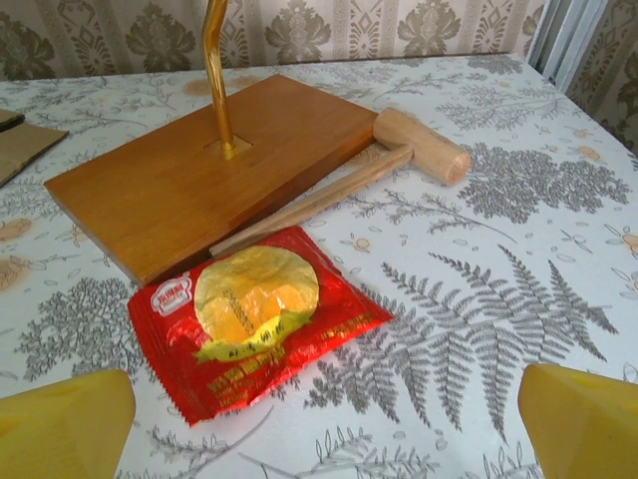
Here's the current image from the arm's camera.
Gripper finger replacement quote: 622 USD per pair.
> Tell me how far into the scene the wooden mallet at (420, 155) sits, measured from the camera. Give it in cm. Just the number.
26.8
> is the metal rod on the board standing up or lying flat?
standing up
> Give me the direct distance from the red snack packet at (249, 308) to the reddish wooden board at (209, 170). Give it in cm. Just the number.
11.2
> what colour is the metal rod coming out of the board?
The rod is gold.
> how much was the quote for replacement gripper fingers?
The quote was 622 USD per pair.
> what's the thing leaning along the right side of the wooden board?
It's a wooden mallet.
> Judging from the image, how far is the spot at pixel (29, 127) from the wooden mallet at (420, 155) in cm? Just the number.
31.8
